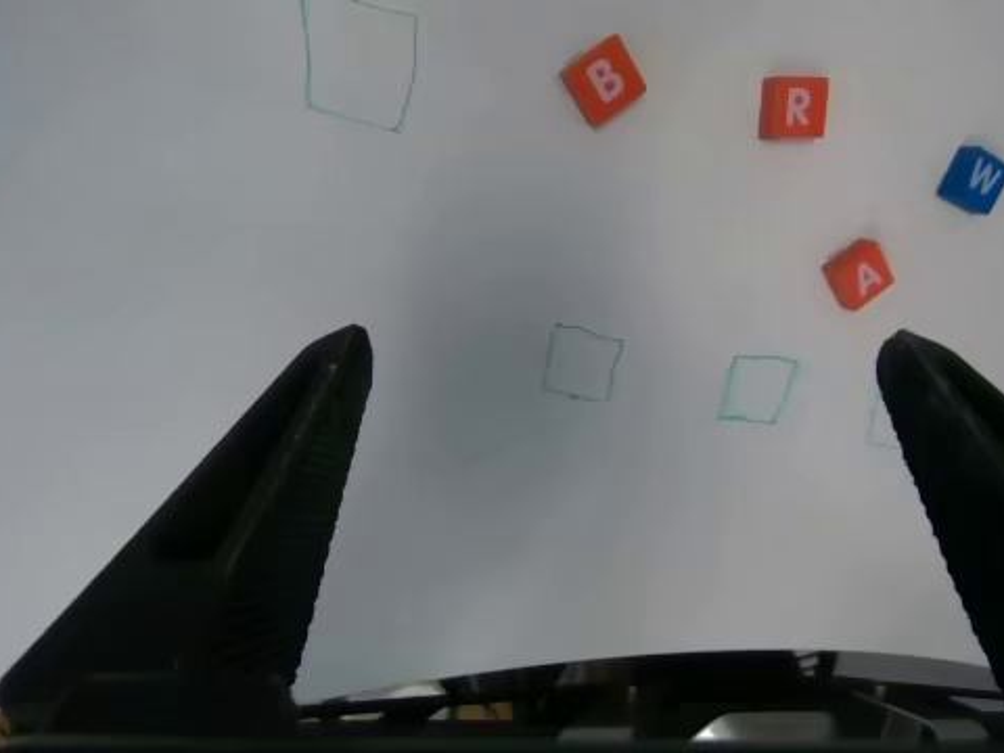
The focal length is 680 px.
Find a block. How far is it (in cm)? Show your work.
Position in the image: (605, 82)
Edge pixels: (585, 52), (624, 109)
Size in pixels = √((624 − 585)² + (109 − 52)²) = 69 px
Real size ≈ 3.1 cm
Distance from the camera = focal length × real size / size in pixels = 680 × 3.1 / 69 = 30.6 cm
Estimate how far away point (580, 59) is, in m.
0.311
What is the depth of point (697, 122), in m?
0.348
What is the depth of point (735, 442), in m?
0.412
